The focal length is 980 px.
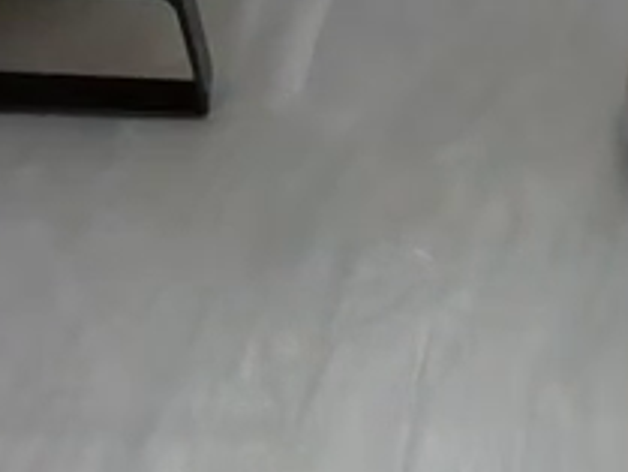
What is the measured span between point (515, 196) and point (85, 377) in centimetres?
9.8

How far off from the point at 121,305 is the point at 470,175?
3.14 inches

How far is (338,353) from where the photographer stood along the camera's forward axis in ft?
0.656

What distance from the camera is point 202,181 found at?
227mm

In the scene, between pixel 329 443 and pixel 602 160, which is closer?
pixel 329 443

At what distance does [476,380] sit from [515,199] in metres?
0.047

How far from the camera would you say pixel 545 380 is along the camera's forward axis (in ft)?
0.635

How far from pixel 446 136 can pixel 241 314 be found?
6.4cm

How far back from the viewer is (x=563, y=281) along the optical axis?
0.206 meters

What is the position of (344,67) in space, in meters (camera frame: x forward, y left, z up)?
(0.243, -0.008, 0.040)

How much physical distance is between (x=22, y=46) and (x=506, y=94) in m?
0.106

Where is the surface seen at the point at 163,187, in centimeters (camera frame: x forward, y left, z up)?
(22.6, 3.1, 1.0)

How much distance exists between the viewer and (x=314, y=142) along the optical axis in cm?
23.1

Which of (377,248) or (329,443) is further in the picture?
(377,248)

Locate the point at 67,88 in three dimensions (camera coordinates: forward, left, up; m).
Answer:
(0.236, 0.052, 0.031)

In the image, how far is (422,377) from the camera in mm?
196

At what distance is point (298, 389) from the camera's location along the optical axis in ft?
0.643

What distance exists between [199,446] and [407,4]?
0.126 meters

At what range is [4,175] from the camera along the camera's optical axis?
230 mm

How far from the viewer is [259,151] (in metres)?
0.230
